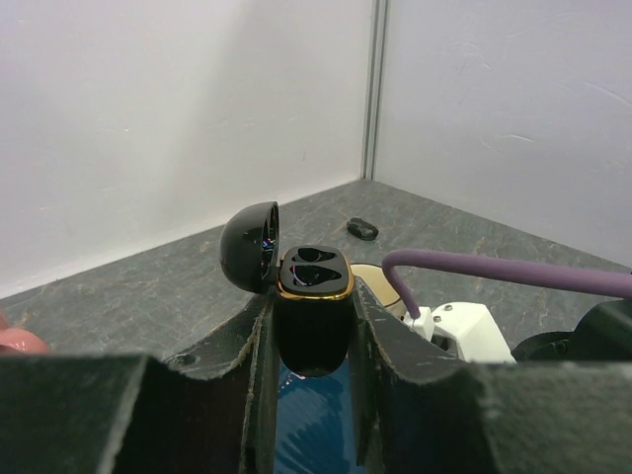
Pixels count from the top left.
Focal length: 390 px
I need to know: is the point at (11,285) nearer the camera than the point at (566,115) is?

Yep

Which sits closer to the camera, the point at (414,355) or the point at (491,290), in this frame?

The point at (414,355)

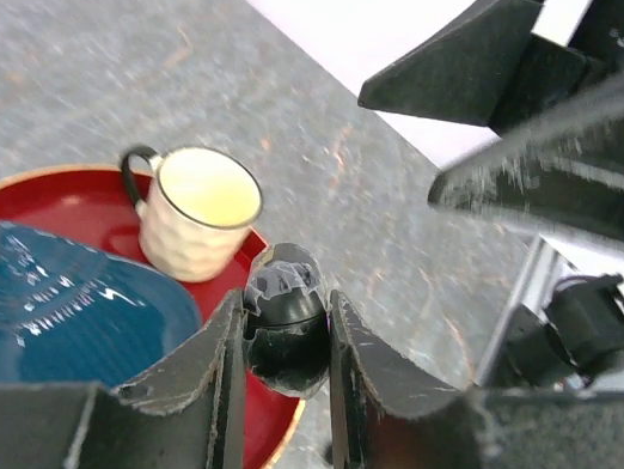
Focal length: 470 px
I need to know: is the point at (585,43) nearer the camera than the point at (451,170) is?

Nope

Which sits closer to the camera, the point at (79,372) or the point at (220,361), in this frame?

The point at (220,361)

